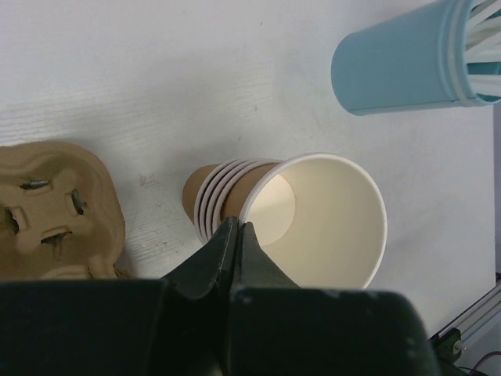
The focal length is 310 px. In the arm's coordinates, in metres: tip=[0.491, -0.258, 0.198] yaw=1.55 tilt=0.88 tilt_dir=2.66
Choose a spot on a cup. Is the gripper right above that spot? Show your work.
Cup: at (314, 207)
Going straight down, the gripper lands at: (211, 213)
Offset right in the picture ≈ 0.072 m
Offset up in the picture ≈ -0.001 m
Picture right, in the arm's axes = (cos(yaw), sin(yaw)) = (cos(1.55), sin(1.55)) = (0.021, 1.000)
Picture up, in the arm's axes = (-sin(yaw), cos(yaw)) = (-1.000, 0.021)
Move = offset right * picture right + offset up * picture up = 0.072 * (0.021, 1.000) + (-0.001) * (-1.000, 0.021) = (0.003, 0.072) m
Goal = tip + move = (0.491, -0.258) + (0.003, 0.072) = (0.494, -0.186) m
Length of the move = sqrt(0.003^2 + 0.072^2) = 0.072 m
Lined up (within 0.02 m)? 0.072 >= 0.02, so no
